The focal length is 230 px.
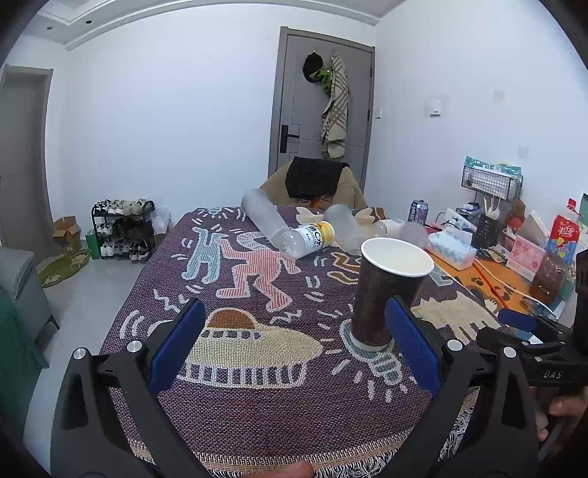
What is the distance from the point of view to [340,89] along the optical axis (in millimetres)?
1547

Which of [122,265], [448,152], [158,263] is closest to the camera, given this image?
[158,263]

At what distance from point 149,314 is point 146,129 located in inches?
74.50

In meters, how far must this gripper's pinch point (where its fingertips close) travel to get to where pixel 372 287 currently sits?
0.128

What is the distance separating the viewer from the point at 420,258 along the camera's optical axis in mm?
237

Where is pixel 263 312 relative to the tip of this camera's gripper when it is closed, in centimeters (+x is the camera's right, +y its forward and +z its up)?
(-4.6, 19.5, -8.1)

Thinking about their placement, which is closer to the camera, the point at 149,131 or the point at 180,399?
the point at 180,399

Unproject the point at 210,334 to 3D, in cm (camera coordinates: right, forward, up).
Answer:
(-11.2, 26.9, -13.3)

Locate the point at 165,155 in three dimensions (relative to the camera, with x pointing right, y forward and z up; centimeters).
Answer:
(-109.1, 160.9, 67.7)

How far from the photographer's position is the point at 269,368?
0.763ft

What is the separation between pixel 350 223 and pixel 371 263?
356 mm

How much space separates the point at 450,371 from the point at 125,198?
2.294 m

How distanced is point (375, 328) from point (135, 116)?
219.0cm

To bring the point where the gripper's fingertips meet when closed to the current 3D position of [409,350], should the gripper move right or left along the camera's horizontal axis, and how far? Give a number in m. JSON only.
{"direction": "right", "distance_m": 0.051}

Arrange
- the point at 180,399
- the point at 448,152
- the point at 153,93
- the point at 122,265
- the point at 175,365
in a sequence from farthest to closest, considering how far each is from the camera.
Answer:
the point at 122,265 > the point at 153,93 > the point at 448,152 > the point at 180,399 > the point at 175,365

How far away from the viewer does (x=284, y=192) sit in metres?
1.231

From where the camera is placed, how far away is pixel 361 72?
1.614 metres

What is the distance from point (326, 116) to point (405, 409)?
1.944 metres

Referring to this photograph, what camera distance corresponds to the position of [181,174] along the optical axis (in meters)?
1.705

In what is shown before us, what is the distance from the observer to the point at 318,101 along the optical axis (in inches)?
66.24

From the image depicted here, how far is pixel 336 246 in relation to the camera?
56.4 centimetres

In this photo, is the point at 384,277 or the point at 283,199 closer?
the point at 384,277

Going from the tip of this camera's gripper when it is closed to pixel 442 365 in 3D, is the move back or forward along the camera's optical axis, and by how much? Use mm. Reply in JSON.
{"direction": "back", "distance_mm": 72}

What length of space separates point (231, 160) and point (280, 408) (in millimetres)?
1841

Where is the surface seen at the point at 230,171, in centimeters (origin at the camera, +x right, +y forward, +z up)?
(-53.7, 179.4, 53.5)

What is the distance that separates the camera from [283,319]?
12.22 inches

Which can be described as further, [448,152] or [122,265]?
[122,265]
